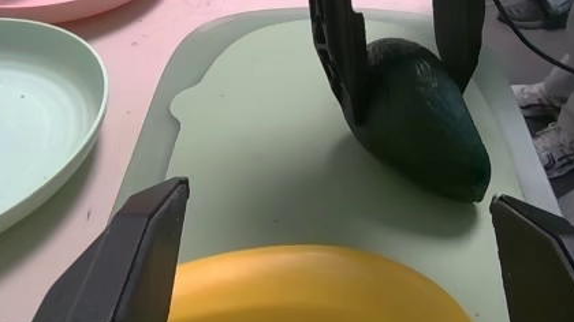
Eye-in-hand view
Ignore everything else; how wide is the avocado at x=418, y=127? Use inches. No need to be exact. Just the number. 2
